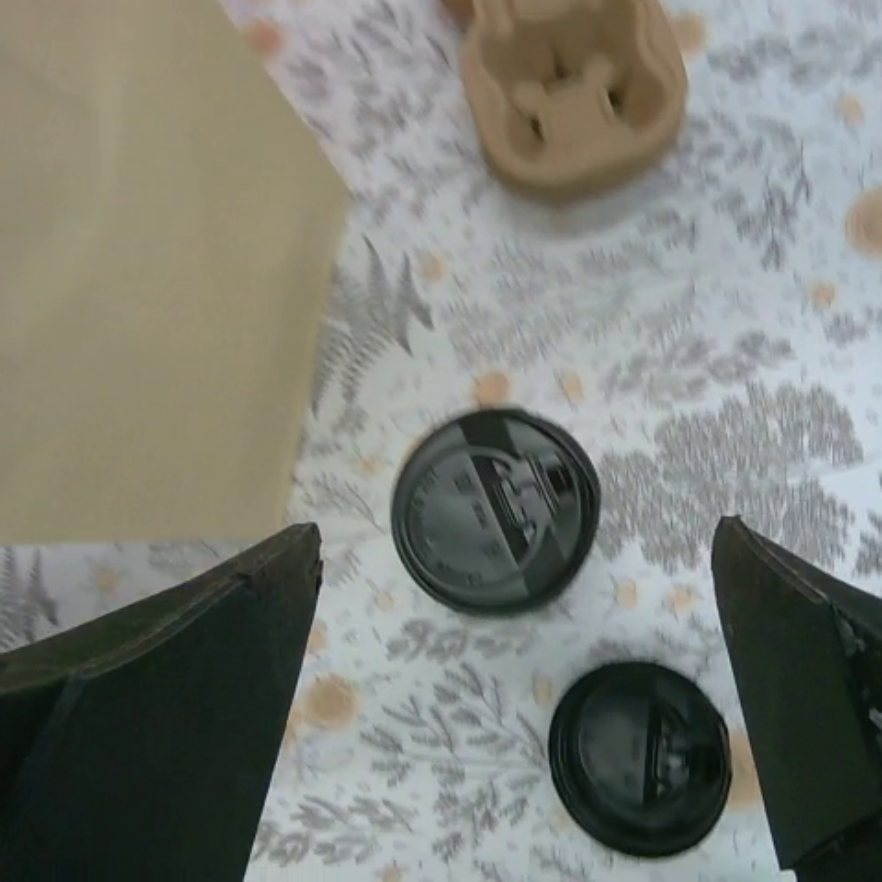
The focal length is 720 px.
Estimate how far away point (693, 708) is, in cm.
36.2
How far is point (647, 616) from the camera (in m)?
0.39
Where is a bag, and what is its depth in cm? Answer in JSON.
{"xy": [140, 206], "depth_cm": 25.5}
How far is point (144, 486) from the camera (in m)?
0.28
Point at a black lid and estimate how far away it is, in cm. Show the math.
Pixel: (495, 504)
Edges: (392, 512), (598, 512)
Span in the image = 598 - 392 = 206 px
Real span: about 8.7 cm
Distance = focal length * real span / span in the image = 720 * 8.7 / 206 = 30.4 cm
